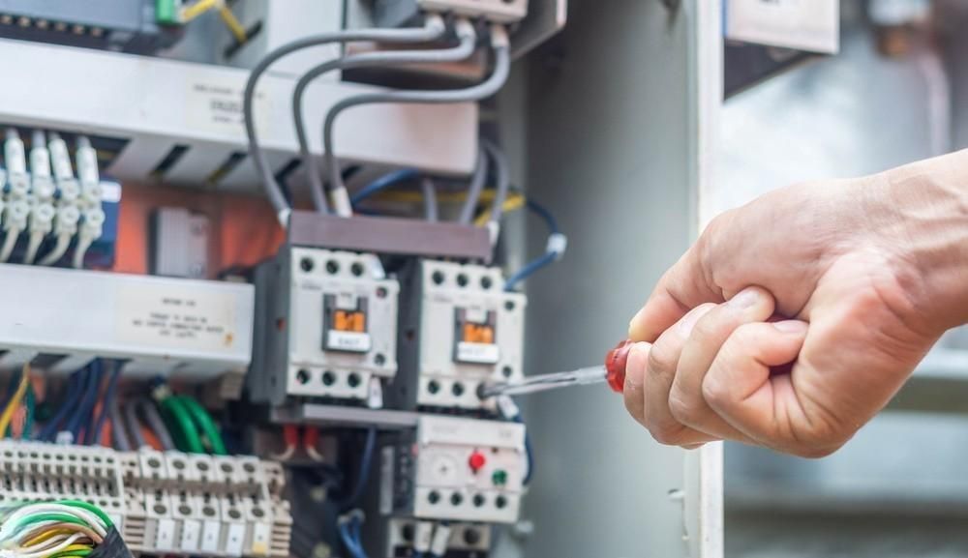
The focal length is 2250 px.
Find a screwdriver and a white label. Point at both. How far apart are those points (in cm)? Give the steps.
Screwdriver: pixel (570, 376), depth ≈ 114.8 cm
White label: pixel (176, 317), depth ≈ 122.9 cm
Gap across the image ≈ 21.4 cm
Depth gap = 122.9 − 114.8 = 8.1 cm
Distance = √(gap across the image² + depth gap²) = √(21.4² + 8.1²) = 22.9 cm
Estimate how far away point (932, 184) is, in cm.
89.2
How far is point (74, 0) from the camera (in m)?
1.232
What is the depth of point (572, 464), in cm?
130.6
